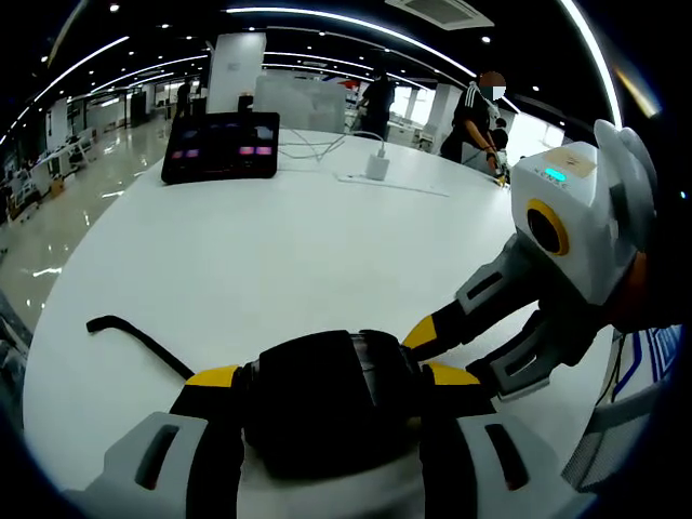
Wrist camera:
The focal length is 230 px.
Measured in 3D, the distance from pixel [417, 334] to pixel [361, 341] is 0.074m.
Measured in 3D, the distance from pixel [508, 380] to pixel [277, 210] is 0.322m.
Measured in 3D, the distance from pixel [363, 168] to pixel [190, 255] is 0.476m.
